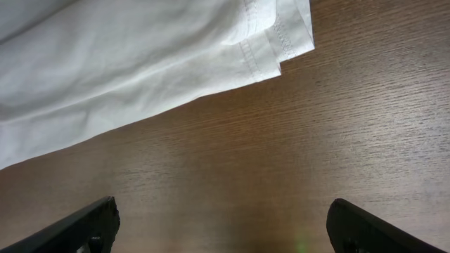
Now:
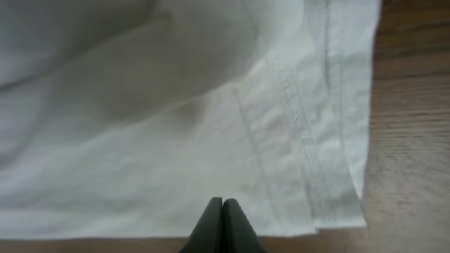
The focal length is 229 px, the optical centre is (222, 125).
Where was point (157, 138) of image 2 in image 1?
[105, 108]
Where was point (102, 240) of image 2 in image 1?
[95, 188]
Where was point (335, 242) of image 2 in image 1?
[234, 154]
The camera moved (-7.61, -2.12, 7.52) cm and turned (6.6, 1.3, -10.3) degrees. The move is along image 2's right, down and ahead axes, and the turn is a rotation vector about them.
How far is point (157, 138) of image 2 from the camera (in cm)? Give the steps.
Same point in image 1: (105, 108)
Lens distortion: small
Without the rotation = (105, 108) rotated by (-6.6, -1.3, 10.3) degrees = (102, 113)
Disparity in x = 102 − 157 = -55 px
Pixels from centre = 102 − 222 = -120 px
Depth = (focal length × move right − pixels from centre × move ahead) ÷ disparity = (229 × (-7.61) − (-120) × 7.52) ÷ (-55) = (-1742.69 − (-902.4)) ÷ (-55) = -840.29 ÷ (-55) = 15.3 cm
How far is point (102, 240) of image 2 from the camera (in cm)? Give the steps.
Same point in image 1: (95, 188)
Lens distortion: small
Without the rotation = (95, 188) rotated by (-6.6, -1.3, 10.3) degrees = (72, 193)
Disparity in y = 193 − 240 = -47 px
Pixels from centre = 193 − 125 = 68 px
Depth = (focal length × move down − pixels from centre × move ahead) ÷ disparity = (229 × (-2.12) − 68 × 7.52) ÷ (-47) = (-485.48 − 511.36) ÷ (-47) = -996.84 ÷ (-47) = 21.2 cm
